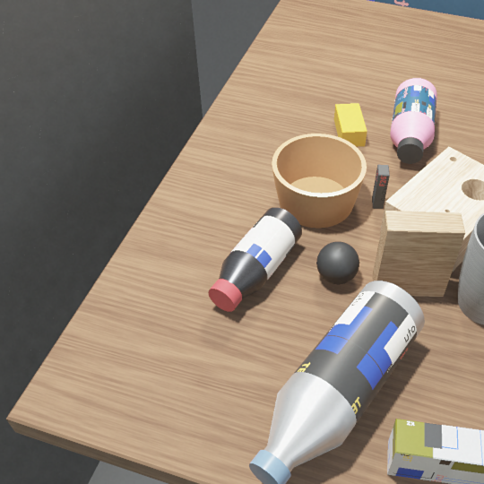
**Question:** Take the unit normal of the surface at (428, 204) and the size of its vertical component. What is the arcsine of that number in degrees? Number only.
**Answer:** 90

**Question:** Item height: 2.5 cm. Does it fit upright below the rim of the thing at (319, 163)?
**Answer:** yes

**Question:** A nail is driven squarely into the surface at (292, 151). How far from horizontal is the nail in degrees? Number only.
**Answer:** 7

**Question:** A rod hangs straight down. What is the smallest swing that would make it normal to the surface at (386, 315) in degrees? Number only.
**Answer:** 12

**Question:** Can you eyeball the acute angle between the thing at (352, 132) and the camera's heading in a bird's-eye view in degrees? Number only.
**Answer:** 1

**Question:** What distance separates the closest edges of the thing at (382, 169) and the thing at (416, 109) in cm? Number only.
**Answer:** 5.5

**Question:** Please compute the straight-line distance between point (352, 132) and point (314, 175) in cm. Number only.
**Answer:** 7.6

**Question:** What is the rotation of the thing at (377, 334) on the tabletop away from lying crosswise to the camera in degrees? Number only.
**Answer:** 51

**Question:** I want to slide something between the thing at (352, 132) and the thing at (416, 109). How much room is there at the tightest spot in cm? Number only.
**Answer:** 2.8

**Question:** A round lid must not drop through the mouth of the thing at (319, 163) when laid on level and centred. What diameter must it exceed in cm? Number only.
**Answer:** 9.1

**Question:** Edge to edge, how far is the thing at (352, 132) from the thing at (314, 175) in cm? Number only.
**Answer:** 5.2

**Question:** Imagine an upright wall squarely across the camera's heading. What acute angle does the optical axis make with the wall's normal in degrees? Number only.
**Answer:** 49

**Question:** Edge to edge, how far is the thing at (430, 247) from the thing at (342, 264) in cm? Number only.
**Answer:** 1.5

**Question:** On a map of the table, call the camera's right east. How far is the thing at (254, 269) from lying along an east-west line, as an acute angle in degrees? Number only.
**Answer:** 57

